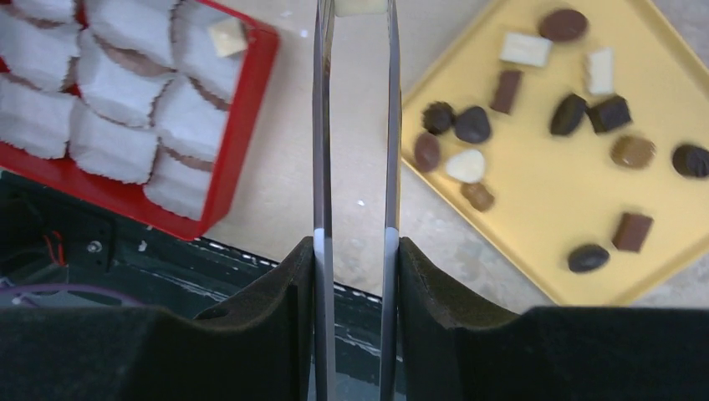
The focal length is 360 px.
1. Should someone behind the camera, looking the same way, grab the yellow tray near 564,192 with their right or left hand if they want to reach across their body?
left
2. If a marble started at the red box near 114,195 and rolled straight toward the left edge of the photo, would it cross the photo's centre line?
no
